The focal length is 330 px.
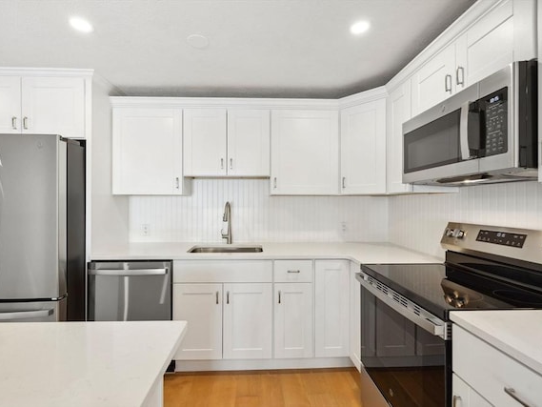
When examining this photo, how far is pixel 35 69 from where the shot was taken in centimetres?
235

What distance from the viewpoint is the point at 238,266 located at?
2.47 m

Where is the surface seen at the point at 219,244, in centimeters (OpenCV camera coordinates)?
(-48, 38, 305)

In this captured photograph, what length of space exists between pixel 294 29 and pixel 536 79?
1.19 metres

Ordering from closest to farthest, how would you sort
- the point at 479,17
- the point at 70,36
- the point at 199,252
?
the point at 479,17
the point at 70,36
the point at 199,252

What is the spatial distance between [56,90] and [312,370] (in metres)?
2.83

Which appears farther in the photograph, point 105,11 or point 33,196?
point 33,196

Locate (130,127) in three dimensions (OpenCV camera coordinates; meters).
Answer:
(-1.18, -0.64, 2.75)

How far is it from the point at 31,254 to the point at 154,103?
1455 millimetres

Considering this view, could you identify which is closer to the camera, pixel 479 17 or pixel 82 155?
pixel 479 17

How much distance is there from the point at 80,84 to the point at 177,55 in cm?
82

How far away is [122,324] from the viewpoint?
1.04 meters

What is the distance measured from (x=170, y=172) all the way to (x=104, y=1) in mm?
1383

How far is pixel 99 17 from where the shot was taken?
1.73 metres

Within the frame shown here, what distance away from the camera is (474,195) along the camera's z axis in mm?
1999

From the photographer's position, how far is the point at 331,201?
3211 mm

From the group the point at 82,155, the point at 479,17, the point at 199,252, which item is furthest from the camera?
the point at 199,252

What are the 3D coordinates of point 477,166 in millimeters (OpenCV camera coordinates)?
(815, -147, 1336)

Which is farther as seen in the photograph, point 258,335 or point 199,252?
point 199,252

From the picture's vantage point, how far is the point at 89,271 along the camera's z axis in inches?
93.5

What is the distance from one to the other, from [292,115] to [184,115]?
922 mm

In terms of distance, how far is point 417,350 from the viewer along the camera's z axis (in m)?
1.36

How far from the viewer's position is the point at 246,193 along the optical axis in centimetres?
314
